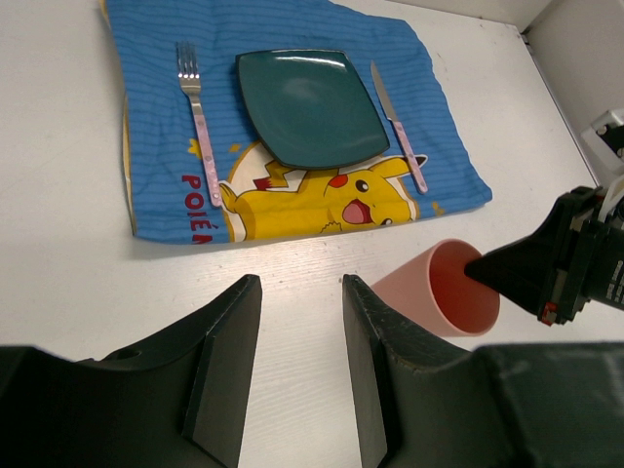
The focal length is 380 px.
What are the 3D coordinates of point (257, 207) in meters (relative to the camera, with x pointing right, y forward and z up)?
(-0.064, 0.429, 0.036)

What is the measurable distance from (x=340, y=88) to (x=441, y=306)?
32.2cm

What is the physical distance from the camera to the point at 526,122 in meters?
0.693

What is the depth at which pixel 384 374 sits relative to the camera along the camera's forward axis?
2.52 inches

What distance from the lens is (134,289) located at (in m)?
0.360

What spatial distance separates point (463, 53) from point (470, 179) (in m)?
0.292

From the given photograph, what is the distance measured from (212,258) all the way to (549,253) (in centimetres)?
30.8

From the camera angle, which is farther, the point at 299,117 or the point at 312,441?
the point at 299,117

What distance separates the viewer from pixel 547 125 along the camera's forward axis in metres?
0.715

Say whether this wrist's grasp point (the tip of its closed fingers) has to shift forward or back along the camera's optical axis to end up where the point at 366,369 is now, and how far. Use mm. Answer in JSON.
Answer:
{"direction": "back", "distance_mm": 65}

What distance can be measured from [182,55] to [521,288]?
1.448 ft

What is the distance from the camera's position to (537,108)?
72.3 centimetres

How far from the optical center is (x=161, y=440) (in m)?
0.061

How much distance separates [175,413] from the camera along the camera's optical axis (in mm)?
60

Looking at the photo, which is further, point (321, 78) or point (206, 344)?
point (321, 78)

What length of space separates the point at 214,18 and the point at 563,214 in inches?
18.27

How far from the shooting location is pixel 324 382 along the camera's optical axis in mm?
392

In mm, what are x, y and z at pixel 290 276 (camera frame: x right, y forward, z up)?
(-27, 421, -40)

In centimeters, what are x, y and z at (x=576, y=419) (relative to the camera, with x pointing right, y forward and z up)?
(2.1, 3.0, -1.4)

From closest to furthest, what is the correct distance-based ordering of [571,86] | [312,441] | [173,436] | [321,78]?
[173,436]
[312,441]
[321,78]
[571,86]

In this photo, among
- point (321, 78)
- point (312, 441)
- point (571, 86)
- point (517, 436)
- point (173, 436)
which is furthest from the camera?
point (571, 86)

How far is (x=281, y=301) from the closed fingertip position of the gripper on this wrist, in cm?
26.4

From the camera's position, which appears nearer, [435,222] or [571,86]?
[435,222]

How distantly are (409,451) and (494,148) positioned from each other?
2.176 ft

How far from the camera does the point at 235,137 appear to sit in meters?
0.455

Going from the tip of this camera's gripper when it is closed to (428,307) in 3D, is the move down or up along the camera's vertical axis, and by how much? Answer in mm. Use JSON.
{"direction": "down", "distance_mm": 43}

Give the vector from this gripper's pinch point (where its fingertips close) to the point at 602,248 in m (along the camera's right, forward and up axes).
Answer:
(0.207, 0.114, 0.010)
